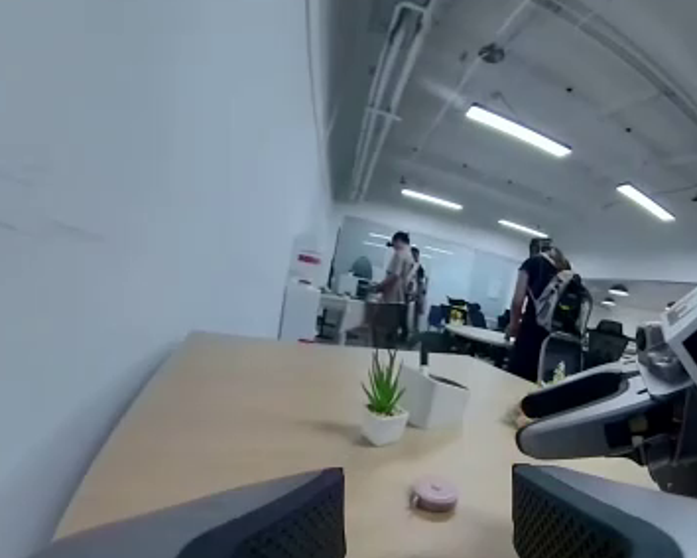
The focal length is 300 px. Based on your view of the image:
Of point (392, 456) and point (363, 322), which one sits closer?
point (392, 456)

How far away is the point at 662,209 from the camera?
276.6 centimetres

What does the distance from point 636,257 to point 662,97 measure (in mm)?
2909

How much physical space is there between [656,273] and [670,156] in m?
1.994

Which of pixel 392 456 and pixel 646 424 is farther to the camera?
pixel 392 456

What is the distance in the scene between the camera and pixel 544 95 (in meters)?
2.837

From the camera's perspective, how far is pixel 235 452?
1.024 ft

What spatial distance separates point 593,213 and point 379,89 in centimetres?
465.7

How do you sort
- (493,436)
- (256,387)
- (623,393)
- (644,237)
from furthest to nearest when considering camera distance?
(644,237) > (256,387) > (493,436) > (623,393)

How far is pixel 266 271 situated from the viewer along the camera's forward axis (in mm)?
1931

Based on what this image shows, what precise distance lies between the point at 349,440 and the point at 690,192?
593.9cm

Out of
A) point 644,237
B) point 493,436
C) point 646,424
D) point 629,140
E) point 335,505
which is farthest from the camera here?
point 644,237

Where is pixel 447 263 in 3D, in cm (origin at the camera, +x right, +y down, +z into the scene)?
(164.2, -29.1, 480.0)

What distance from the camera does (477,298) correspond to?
459.4 centimetres

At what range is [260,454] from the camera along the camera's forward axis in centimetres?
31.6

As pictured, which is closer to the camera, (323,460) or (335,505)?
(335,505)

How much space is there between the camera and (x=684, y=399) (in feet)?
0.304

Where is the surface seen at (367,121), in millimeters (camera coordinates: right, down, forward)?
(153, -1868, 3412)

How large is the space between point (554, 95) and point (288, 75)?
3.204 metres

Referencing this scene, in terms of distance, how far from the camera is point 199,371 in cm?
55.0

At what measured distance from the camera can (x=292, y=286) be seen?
278.3cm

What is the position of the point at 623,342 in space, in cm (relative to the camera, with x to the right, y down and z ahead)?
(329.3, 69.2, 255.6)

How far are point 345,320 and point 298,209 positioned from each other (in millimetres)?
1421
